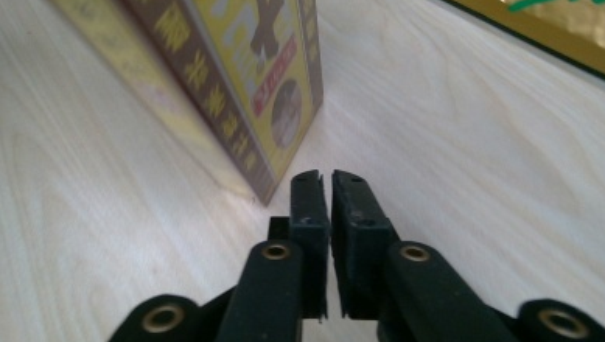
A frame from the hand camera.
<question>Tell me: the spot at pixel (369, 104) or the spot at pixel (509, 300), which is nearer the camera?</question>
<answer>The spot at pixel (509, 300).</answer>
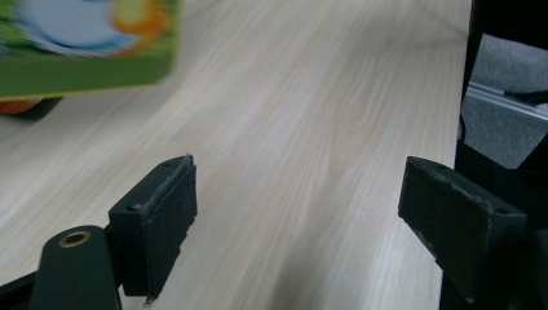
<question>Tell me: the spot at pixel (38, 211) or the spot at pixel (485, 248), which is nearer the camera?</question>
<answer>The spot at pixel (485, 248).</answer>
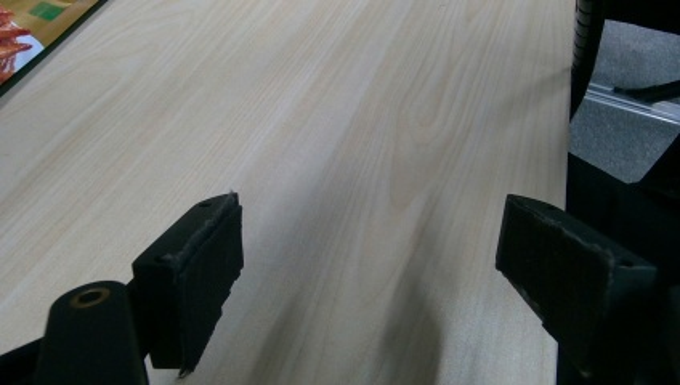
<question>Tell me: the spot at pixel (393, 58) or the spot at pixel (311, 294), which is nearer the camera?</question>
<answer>The spot at pixel (311, 294).</answer>
